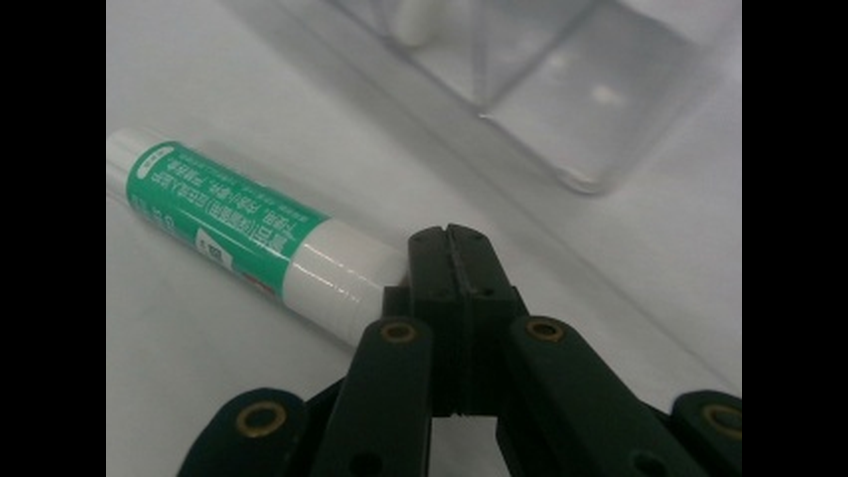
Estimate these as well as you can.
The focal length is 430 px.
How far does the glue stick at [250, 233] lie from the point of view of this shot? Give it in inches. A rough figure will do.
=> 5
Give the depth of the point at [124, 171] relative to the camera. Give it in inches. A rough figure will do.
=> 5
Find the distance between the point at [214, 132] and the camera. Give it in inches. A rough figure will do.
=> 6
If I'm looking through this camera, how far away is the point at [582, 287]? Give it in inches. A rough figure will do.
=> 5
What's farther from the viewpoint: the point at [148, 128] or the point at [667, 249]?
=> point at [148, 128]
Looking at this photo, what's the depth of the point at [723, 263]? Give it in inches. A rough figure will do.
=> 4
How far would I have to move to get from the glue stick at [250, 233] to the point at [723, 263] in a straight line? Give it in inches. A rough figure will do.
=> 5
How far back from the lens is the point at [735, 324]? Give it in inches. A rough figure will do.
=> 4
